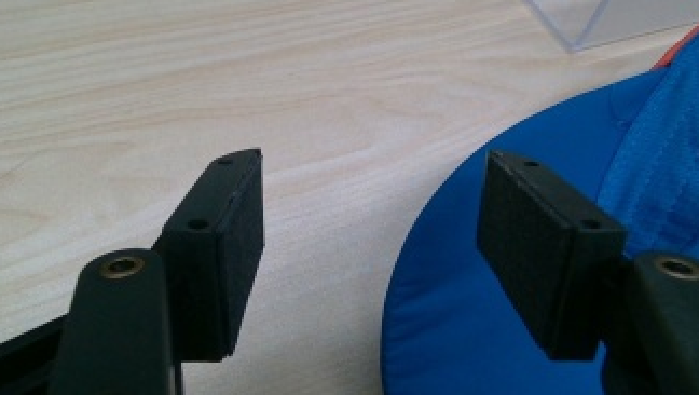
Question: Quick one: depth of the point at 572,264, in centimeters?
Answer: 7.6 cm

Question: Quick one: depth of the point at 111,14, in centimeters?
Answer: 20.3 cm

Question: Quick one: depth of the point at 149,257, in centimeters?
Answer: 7.2 cm

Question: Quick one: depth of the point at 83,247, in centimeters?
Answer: 14.8 cm

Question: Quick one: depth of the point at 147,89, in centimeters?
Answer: 18.3 cm

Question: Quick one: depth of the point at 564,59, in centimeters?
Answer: 21.0 cm

